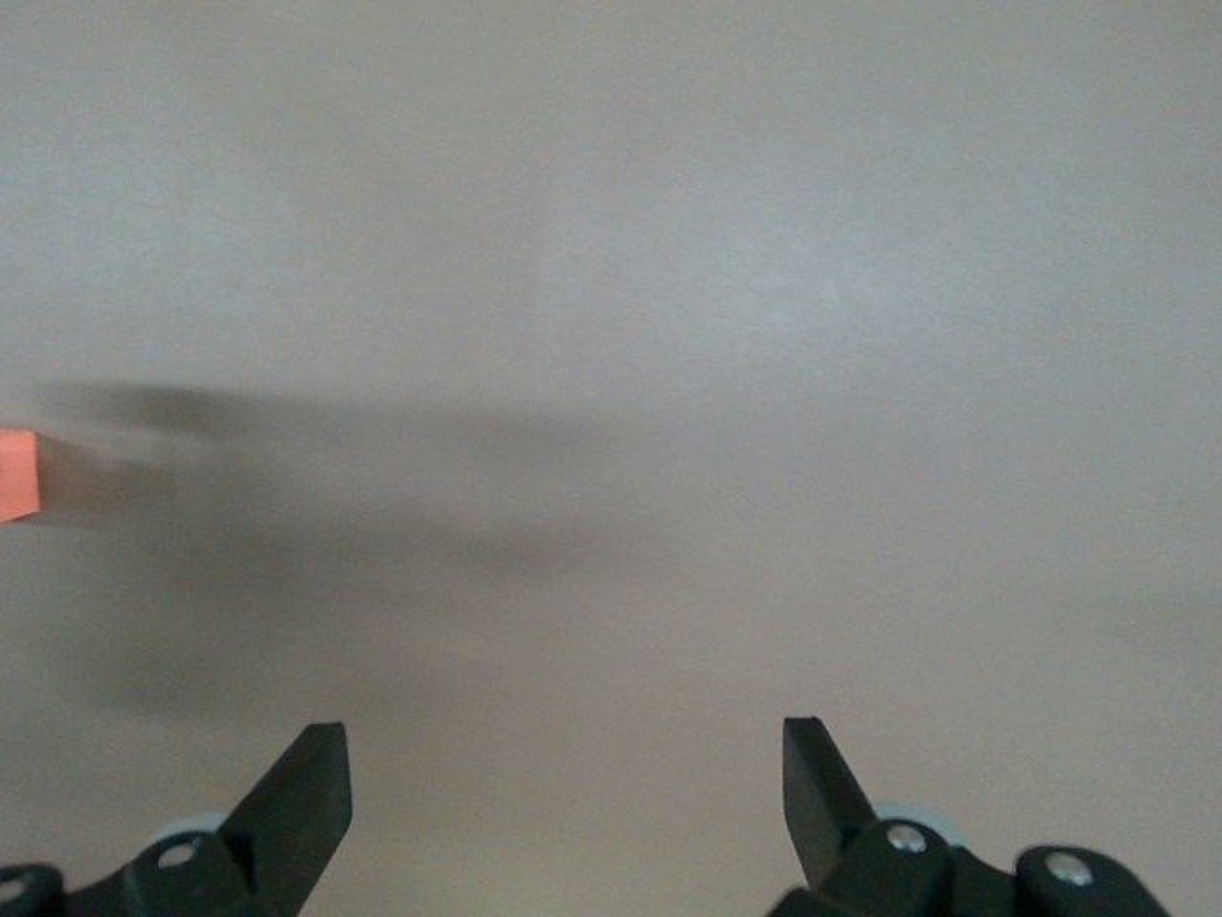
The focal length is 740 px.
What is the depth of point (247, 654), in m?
0.566
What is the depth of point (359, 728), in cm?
56.9
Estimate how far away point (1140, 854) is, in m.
0.551
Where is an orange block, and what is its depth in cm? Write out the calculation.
Position in the image: (20, 444)
Edges: (20, 430), (20, 516)
Size in the image = 516 - 430 = 86 px
Physical size ~ 6.4 cm
Depth = focal length * physical size / size in the image = 740 * 6.4 / 86 = 55.1 cm
